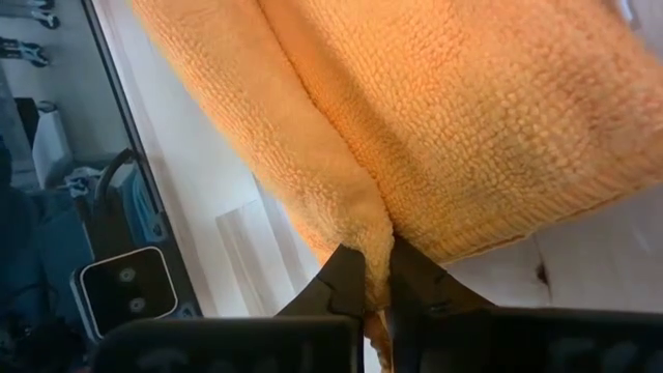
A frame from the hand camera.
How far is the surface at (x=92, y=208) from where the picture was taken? 19.8 cm.
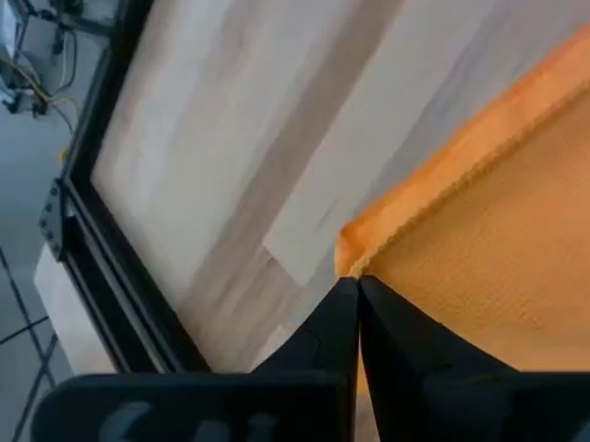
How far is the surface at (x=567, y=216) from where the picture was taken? 15.7 cm.
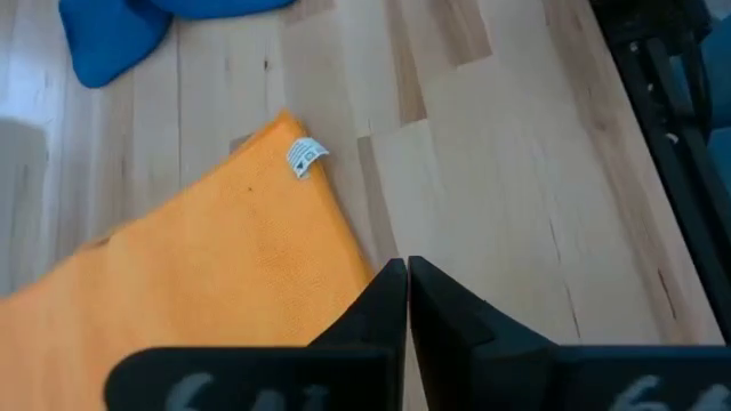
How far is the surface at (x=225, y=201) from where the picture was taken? 25.8 cm.
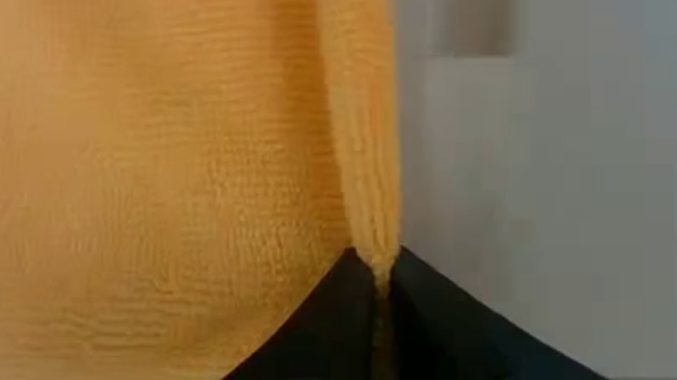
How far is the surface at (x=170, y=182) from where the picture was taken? 12.9 cm.
